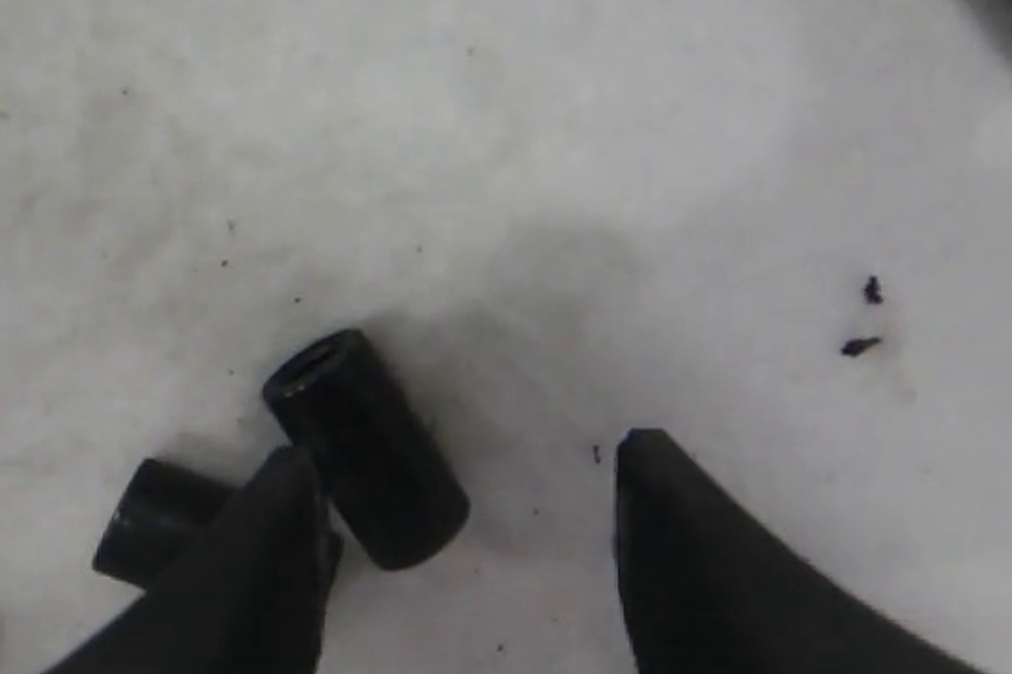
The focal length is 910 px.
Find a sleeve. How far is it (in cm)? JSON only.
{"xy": [368, 449], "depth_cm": 13.5}
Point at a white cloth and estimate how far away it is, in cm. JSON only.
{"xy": [422, 40], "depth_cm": 13.6}
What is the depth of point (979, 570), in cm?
16.5
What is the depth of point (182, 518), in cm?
13.6
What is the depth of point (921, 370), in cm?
15.5
